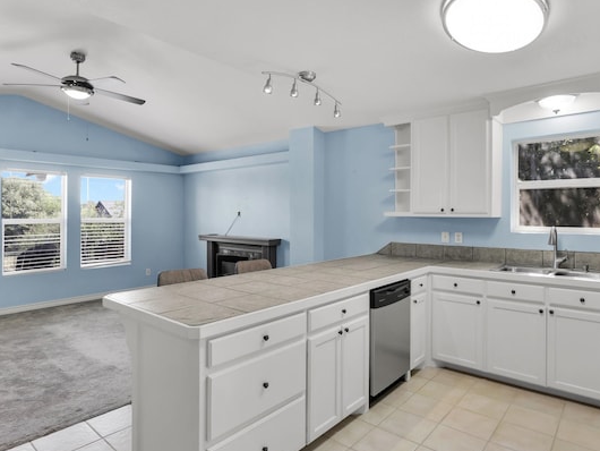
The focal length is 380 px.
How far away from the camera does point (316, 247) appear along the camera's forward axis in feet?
15.2

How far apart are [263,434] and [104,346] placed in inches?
112

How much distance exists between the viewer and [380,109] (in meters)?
3.81

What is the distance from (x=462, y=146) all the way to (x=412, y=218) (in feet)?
3.04

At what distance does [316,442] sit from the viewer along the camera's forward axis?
2340mm

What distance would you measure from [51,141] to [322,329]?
212 inches

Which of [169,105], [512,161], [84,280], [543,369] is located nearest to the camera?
[543,369]

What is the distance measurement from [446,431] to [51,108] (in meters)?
6.36

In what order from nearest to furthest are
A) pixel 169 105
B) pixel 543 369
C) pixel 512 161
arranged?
1. pixel 543 369
2. pixel 512 161
3. pixel 169 105

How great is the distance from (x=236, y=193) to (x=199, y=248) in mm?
1405

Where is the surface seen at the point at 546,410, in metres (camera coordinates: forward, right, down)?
(2.68, 1.72, 1.29)

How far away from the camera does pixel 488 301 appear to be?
3.06 metres

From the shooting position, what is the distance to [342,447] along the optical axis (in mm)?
2295

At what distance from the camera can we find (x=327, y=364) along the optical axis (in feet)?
7.56

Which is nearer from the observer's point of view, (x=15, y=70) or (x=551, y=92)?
(x=551, y=92)

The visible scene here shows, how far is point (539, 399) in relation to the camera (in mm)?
2845

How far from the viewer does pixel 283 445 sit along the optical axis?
2023mm

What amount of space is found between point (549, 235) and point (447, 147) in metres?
1.16

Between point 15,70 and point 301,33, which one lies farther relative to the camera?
point 15,70

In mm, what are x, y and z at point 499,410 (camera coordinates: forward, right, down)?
(2696, 1405, 1299)

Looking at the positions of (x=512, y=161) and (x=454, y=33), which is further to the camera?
(x=512, y=161)

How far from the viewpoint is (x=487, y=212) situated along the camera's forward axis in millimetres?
3353

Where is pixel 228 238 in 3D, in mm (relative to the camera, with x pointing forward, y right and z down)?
(6034, -1130, 200)
